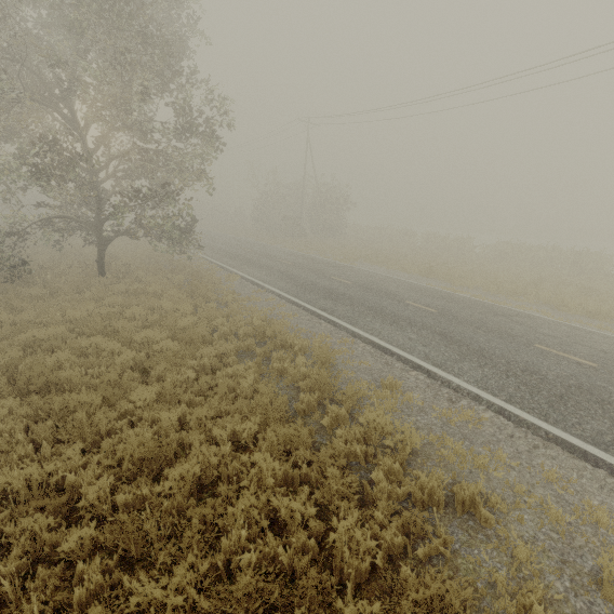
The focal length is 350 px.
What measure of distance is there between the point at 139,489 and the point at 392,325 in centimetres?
821

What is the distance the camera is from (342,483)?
495cm

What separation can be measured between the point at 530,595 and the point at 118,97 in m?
17.4

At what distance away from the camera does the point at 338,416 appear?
639 cm

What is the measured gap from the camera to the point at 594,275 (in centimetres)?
2145

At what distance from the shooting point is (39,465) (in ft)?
17.6

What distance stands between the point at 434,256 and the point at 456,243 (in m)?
4.71

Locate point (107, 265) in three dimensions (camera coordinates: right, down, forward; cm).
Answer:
(-1007, -211, 1798)

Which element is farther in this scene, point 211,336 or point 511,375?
point 211,336

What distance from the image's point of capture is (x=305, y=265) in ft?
68.5

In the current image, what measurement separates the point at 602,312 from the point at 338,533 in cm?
1461

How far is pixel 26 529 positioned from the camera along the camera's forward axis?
13.5ft

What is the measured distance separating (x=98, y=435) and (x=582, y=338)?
42.1 ft

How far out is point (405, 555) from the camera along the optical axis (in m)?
4.18

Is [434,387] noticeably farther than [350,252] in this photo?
No

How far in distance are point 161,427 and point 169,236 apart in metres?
14.4

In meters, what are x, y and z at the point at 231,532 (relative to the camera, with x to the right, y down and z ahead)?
(-0.93, 2.83, 4.36)

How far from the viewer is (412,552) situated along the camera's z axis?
165 inches

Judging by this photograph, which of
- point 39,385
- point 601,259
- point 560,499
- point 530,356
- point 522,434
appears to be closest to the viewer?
point 560,499

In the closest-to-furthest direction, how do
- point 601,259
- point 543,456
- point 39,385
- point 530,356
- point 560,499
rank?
point 560,499 → point 543,456 → point 39,385 → point 530,356 → point 601,259

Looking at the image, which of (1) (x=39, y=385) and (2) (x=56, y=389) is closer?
(1) (x=39, y=385)

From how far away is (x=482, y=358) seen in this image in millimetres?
8801

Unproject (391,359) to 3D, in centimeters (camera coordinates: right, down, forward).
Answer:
(228, 140, 911)
